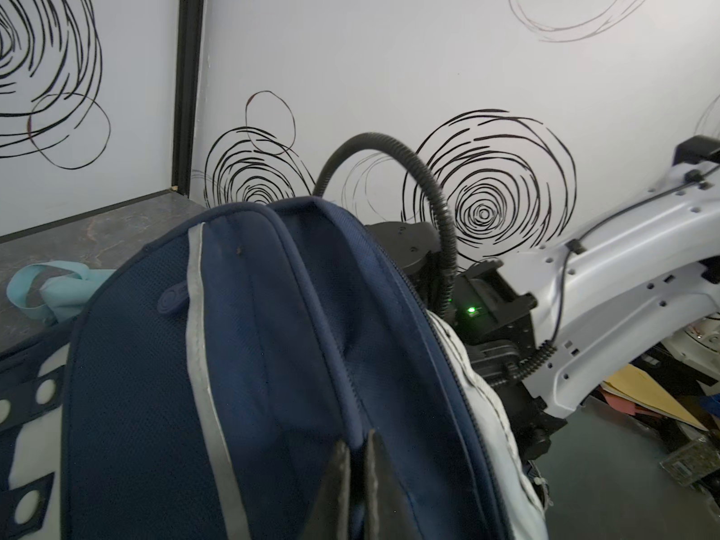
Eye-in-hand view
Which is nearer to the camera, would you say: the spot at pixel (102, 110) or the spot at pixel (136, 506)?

spot at pixel (136, 506)

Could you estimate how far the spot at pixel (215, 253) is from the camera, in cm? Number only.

14.3

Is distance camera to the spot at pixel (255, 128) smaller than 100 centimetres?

yep

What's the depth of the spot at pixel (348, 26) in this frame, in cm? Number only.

54.4

